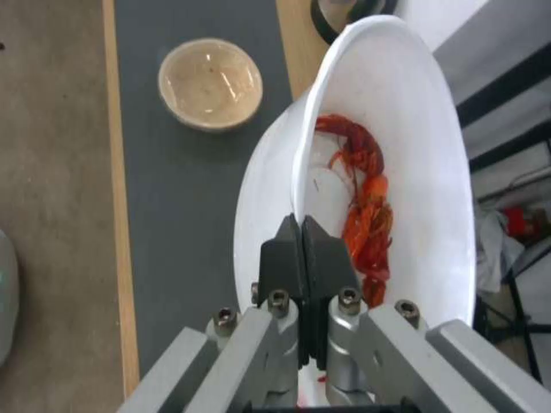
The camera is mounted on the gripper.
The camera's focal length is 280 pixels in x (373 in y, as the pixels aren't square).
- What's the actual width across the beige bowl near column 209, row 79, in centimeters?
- approx. 21.1 cm
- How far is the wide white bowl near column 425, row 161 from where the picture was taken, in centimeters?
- approx. 25.3 cm
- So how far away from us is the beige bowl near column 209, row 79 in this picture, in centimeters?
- approx. 60.3 cm
